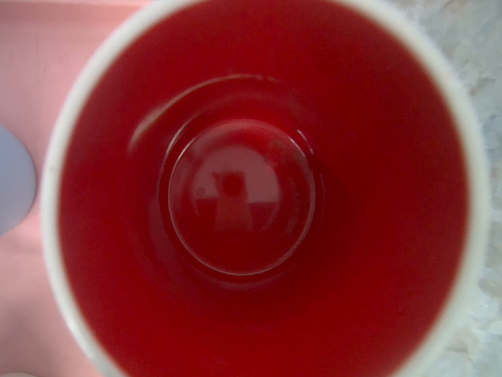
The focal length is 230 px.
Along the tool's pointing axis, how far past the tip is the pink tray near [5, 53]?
0.081 m forward.
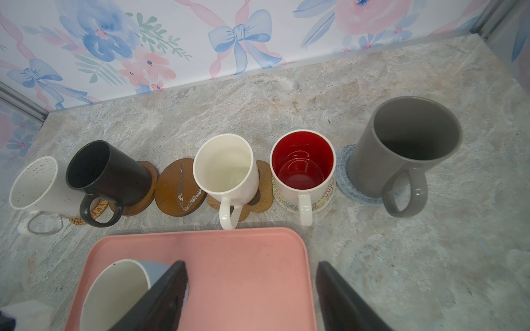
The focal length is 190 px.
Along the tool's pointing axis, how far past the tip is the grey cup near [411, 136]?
0.170 m forward.
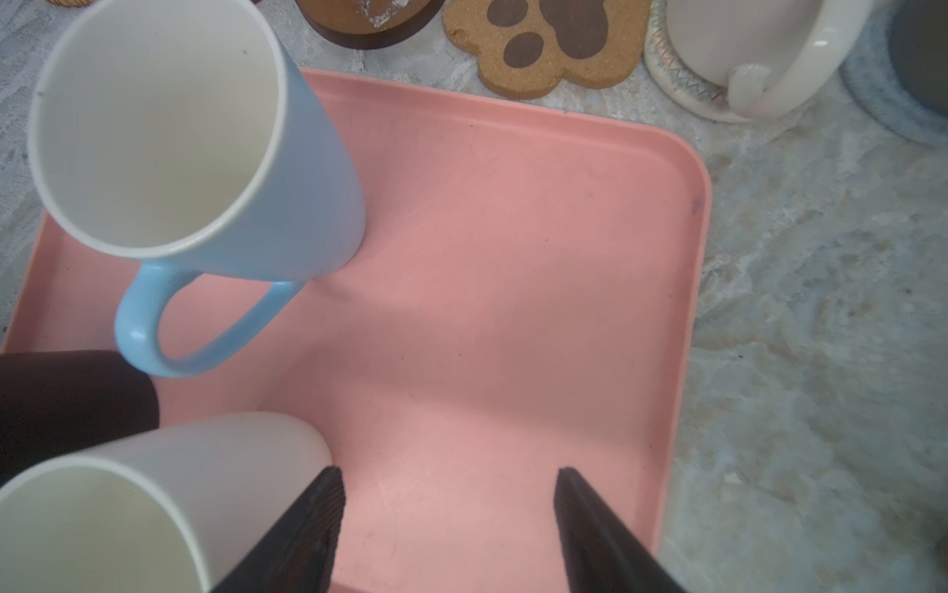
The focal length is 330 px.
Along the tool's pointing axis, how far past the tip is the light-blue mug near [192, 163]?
0.093 m forward.
